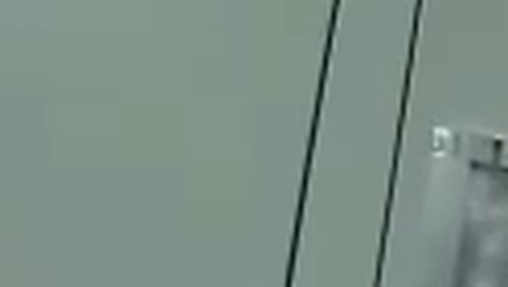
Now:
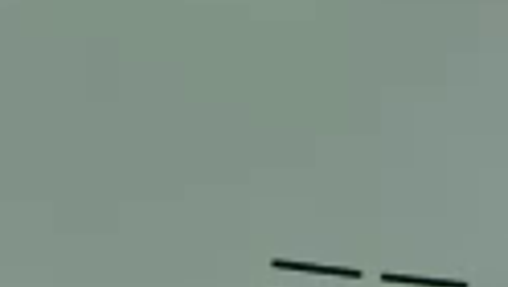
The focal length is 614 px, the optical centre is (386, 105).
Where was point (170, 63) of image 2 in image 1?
out of view
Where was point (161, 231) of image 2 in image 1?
out of view
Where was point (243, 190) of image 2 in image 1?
out of view
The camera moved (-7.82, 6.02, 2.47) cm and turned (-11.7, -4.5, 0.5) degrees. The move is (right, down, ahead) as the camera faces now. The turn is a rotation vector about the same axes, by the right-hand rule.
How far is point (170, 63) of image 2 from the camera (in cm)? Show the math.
Match in image 1: out of view, so can't triangulate
Depth ~ 18.9 cm
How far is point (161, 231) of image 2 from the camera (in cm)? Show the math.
Match in image 1: out of view, so can't triangulate
Depth ~ 19.1 cm
